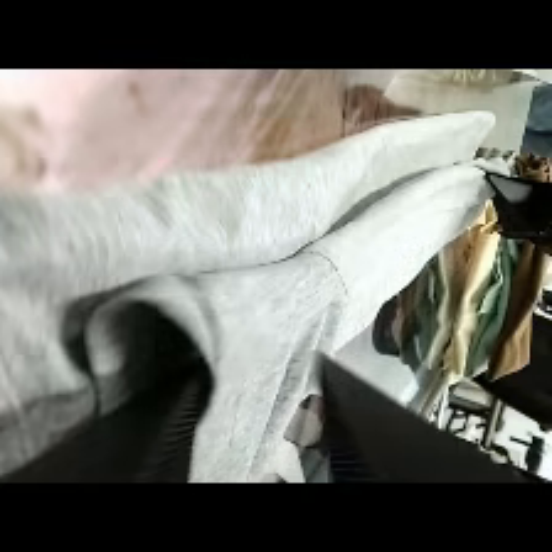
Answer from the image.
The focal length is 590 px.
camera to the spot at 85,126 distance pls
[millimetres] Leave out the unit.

171

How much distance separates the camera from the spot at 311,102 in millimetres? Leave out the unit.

292

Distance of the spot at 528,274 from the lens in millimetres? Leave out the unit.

811

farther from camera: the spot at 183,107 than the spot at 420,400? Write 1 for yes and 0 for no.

0

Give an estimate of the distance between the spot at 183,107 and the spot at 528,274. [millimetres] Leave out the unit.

724

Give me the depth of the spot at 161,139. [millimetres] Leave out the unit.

202

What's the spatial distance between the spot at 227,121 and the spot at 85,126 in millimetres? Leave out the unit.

76

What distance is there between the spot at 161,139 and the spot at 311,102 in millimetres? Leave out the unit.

115

